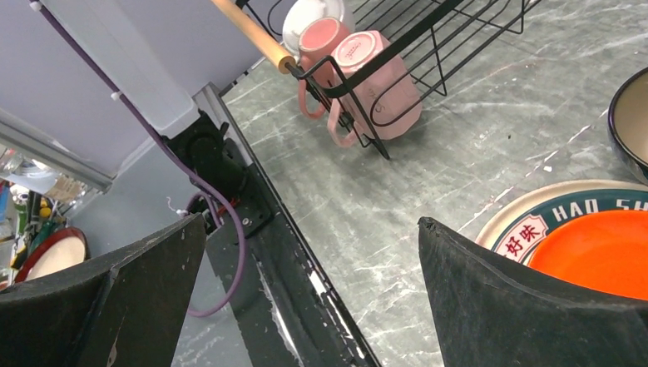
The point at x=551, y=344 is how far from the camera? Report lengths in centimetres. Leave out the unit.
6.2

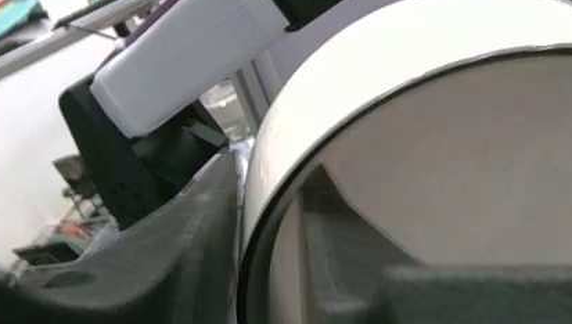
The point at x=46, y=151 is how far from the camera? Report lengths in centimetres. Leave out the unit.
292.4

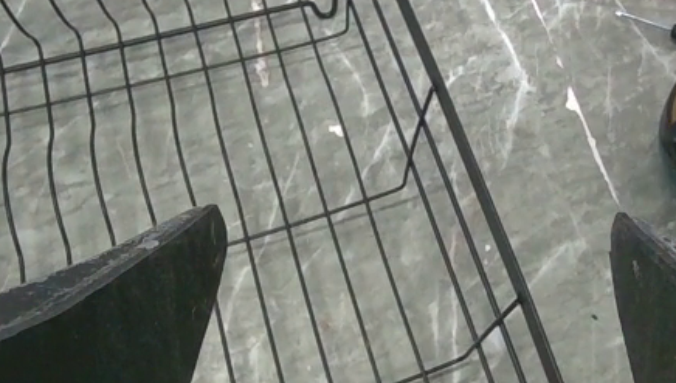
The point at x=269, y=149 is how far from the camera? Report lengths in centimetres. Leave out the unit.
48.5

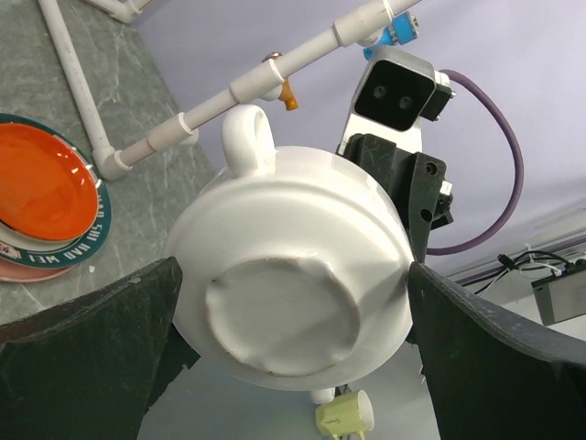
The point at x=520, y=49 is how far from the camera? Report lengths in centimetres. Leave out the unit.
74.2

